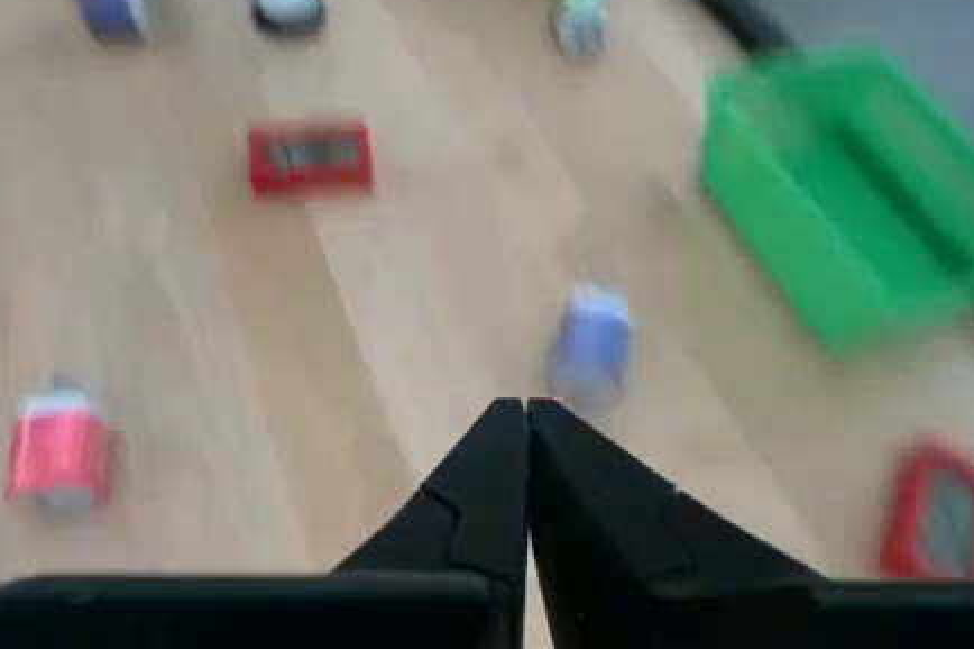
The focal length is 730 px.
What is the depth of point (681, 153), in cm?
41.4
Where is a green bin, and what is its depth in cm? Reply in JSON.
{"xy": [894, 227], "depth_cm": 38.8}
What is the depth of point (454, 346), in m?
0.327
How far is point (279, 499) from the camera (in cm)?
28.0
